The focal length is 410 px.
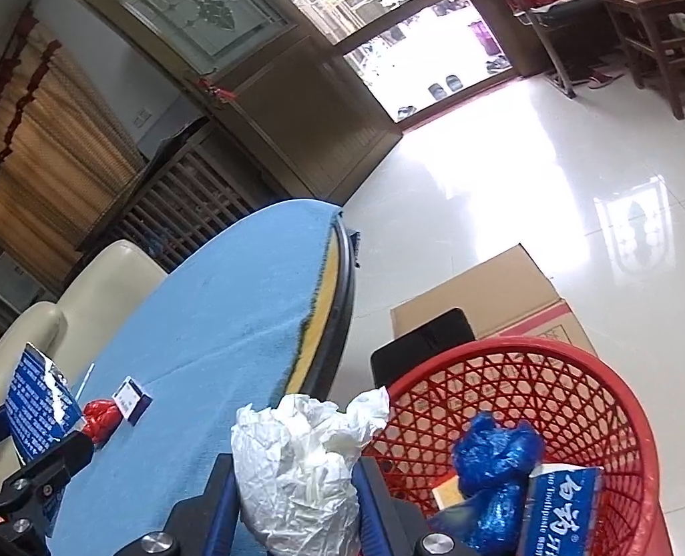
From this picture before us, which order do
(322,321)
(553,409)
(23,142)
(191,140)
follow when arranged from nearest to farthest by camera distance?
1. (553,409)
2. (322,321)
3. (191,140)
4. (23,142)

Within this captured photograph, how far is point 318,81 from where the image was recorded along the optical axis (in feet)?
7.228

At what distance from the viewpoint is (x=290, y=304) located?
43.6 cm

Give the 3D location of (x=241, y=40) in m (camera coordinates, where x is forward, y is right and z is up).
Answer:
(1.896, -0.483, 1.310)

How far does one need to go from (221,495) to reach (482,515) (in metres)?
0.228

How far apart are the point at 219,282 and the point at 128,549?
62.0cm

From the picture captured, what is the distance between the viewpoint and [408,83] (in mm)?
2776

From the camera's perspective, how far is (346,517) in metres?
0.091

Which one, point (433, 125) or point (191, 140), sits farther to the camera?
point (433, 125)

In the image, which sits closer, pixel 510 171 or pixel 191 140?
pixel 510 171

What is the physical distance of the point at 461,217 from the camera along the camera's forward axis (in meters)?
1.553

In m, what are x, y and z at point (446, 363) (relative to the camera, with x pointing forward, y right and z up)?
(0.316, 0.084, -0.065)

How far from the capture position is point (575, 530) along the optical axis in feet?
0.661

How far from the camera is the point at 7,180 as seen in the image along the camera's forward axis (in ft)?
9.654

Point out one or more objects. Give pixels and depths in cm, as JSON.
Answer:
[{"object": "blue-white box", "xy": [559, 514], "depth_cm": 21.1}, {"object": "red basket", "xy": [612, 421], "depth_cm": 22.0}, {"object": "cardboard box", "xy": [492, 294], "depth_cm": 51.6}, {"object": "crumpled white paper ball", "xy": [305, 487], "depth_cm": 9.4}, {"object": "blue crumpled bag", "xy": [495, 461], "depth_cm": 25.1}]

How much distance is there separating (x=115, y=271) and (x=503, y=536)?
1.215 metres

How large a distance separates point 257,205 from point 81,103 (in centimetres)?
175.9

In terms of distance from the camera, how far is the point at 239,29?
1.884m
